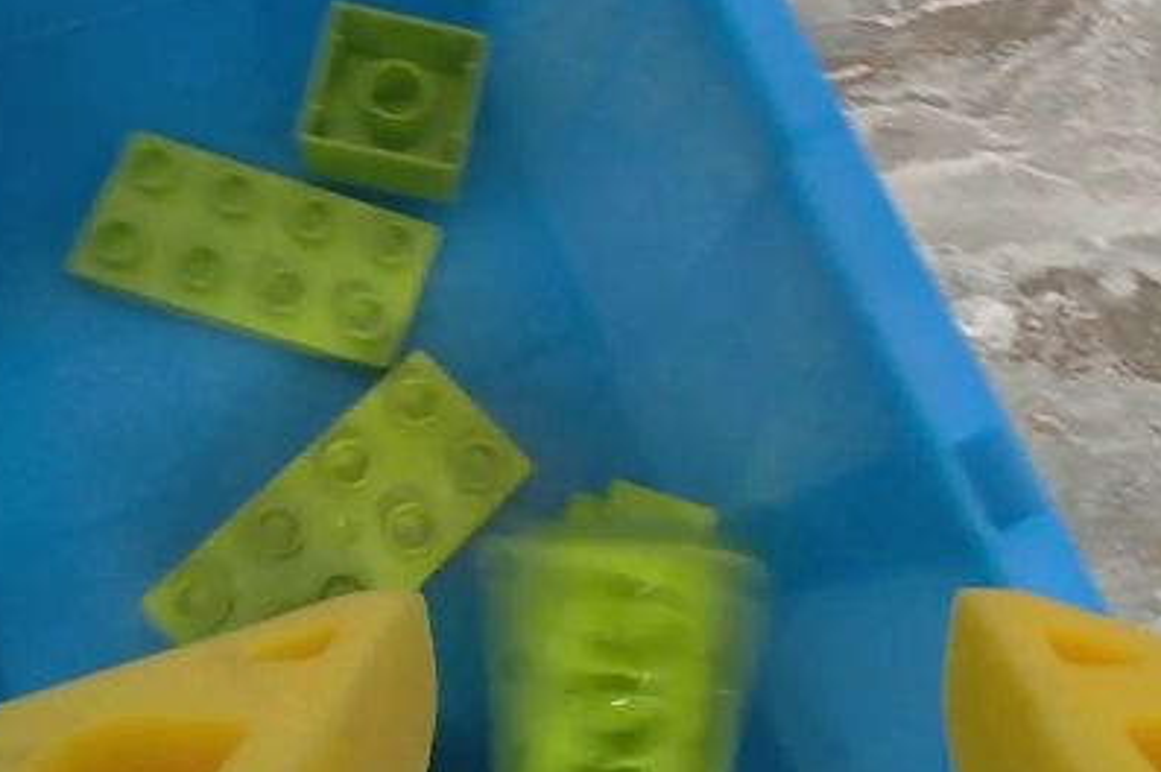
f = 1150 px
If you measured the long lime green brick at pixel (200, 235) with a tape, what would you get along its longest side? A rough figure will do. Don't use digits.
Six centimetres.
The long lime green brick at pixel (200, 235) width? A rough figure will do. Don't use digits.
Three centimetres.
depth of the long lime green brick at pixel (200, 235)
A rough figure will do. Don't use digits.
Twenty-two centimetres.
